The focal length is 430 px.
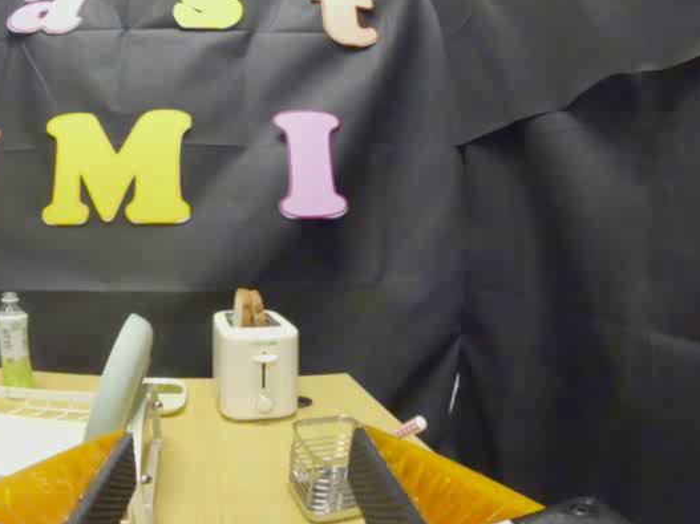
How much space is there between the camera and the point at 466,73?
108.6 centimetres

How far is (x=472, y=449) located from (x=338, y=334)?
525mm

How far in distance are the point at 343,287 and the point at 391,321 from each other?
0.550 feet

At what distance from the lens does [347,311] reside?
1067mm

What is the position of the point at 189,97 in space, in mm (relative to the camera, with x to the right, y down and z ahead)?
(-381, -482, 947)

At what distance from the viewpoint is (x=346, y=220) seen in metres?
1.07

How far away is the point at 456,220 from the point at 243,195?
57.6 centimetres

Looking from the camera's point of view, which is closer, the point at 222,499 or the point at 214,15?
the point at 222,499

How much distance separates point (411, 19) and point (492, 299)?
1014 millimetres

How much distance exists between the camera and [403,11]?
1165 mm

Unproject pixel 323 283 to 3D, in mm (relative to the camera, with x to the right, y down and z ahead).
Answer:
(-64, 59, 1047)

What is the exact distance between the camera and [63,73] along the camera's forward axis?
31.88 inches

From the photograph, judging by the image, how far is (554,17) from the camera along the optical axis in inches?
27.46

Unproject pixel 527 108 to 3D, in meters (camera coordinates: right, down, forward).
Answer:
(0.432, -0.397, 0.868)

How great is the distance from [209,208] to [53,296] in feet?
1.44

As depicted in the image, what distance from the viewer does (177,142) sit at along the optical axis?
93.1cm

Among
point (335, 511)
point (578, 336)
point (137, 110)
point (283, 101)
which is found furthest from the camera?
point (283, 101)

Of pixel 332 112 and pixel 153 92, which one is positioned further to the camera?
pixel 332 112

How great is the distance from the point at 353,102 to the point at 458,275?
59.9 cm

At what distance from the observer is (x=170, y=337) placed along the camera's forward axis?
89.9cm

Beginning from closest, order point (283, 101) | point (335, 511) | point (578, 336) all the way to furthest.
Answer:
point (335, 511), point (578, 336), point (283, 101)

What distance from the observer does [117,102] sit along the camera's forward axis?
34.36 inches
